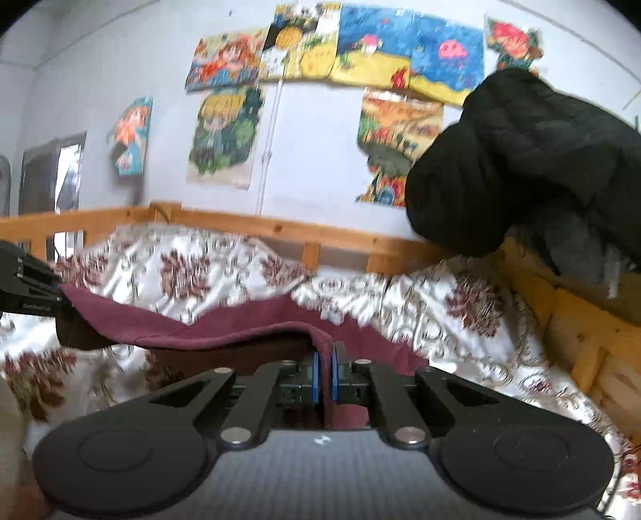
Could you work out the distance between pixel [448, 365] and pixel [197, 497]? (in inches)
19.7 inches.

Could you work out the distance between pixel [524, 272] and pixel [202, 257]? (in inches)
32.6 inches.

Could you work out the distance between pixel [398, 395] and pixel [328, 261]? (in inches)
32.6 inches.

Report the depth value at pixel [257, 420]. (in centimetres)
6.1 centimetres.

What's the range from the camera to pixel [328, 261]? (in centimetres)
89.6 centimetres.

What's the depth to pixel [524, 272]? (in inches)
23.7 inches.

